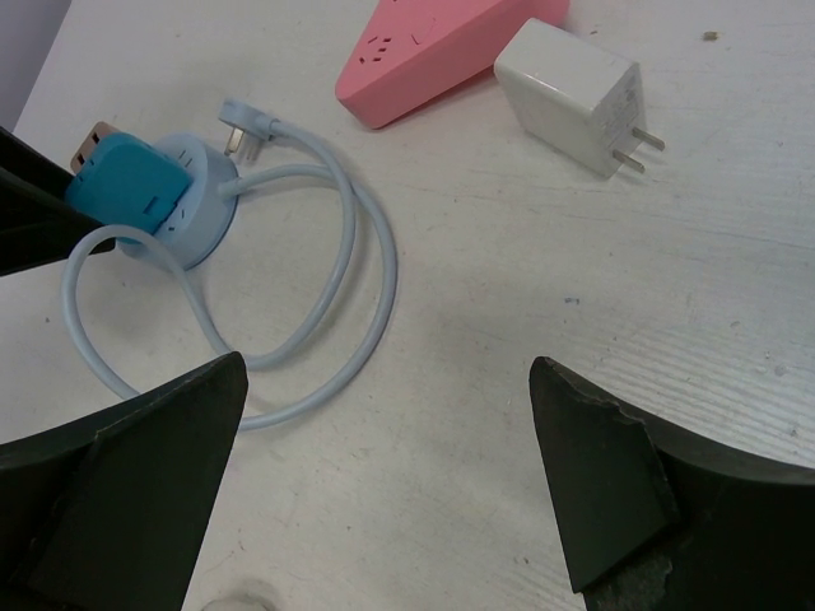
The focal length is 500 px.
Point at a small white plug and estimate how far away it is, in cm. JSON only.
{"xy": [573, 92], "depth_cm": 19.8}
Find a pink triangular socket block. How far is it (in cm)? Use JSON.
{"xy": [420, 47], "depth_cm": 26.2}
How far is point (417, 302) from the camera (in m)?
0.270
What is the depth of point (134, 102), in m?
0.471
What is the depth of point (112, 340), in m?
0.392
